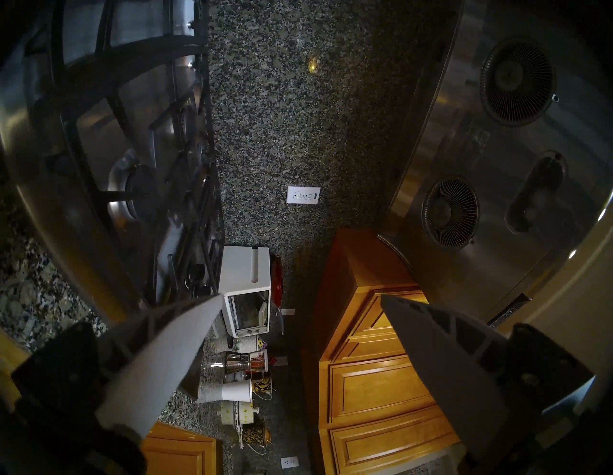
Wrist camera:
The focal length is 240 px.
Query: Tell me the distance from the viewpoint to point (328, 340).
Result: 1.062 metres
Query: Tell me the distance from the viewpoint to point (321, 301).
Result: 1.149 metres
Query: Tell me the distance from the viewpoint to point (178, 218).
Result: 0.352 metres
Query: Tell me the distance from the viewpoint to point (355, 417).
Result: 1.247 metres
